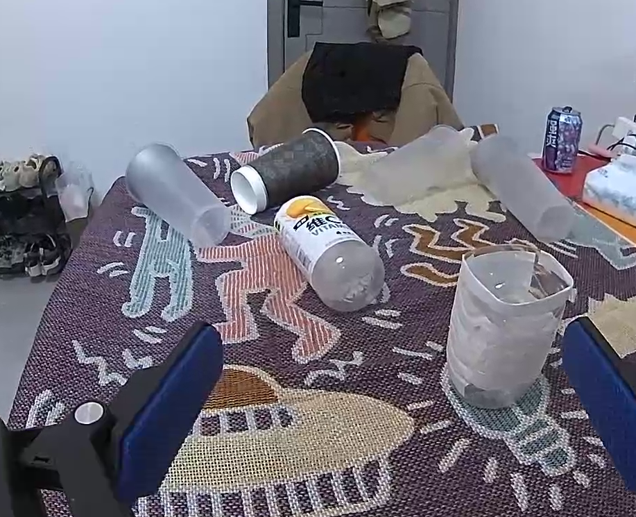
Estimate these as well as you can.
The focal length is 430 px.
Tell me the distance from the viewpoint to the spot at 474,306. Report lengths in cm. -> 23.7 centimeters
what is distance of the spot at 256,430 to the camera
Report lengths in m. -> 0.273 meters
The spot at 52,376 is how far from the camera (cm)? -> 28.5 centimeters
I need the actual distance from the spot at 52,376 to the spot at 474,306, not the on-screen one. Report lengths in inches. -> 12.5 inches
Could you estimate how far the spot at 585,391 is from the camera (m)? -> 0.092 meters
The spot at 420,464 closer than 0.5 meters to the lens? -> Yep
